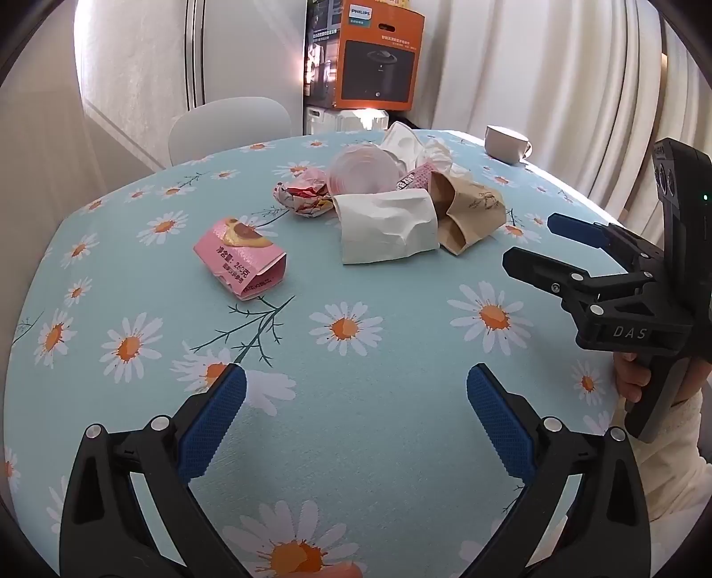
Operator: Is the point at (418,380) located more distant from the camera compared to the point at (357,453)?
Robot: Yes
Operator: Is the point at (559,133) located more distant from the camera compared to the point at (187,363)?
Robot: Yes
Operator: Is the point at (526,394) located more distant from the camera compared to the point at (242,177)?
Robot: No
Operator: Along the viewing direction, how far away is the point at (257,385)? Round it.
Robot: 13 centimetres
